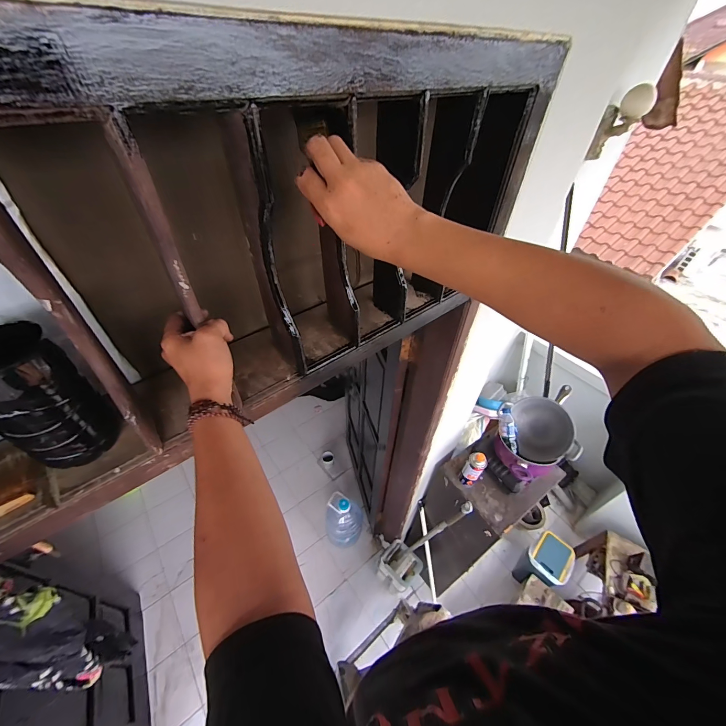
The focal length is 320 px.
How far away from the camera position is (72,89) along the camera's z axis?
0.658ft

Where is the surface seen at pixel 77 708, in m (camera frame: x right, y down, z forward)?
(-1.094, 1.324, 1.227)

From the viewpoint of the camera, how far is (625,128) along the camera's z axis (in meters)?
1.34

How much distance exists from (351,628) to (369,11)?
9.360 ft

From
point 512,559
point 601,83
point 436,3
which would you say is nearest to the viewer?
point 436,3

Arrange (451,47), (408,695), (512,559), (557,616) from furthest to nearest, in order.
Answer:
(512,559) > (451,47) > (408,695) > (557,616)

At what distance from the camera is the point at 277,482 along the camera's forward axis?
2.15 meters

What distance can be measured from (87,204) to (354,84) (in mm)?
309

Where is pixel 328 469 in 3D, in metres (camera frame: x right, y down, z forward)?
(-0.258, 0.803, 2.409)

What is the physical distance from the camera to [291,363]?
0.49 meters

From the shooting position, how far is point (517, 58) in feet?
1.36

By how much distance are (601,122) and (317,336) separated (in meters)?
1.66

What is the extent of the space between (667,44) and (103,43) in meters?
2.22

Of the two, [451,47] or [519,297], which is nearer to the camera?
[519,297]

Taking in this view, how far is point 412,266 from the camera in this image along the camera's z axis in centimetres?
29.7

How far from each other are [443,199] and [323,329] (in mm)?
290

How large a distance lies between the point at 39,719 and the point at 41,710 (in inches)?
1.12

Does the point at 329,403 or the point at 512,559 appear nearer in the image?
the point at 512,559

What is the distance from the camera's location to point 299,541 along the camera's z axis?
2166 millimetres

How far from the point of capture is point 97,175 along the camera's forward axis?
1.135 feet

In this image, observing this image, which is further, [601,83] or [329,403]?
[329,403]

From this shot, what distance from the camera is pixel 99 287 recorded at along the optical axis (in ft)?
1.24

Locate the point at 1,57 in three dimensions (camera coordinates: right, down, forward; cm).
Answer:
(-20.2, -17.0, 17.9)
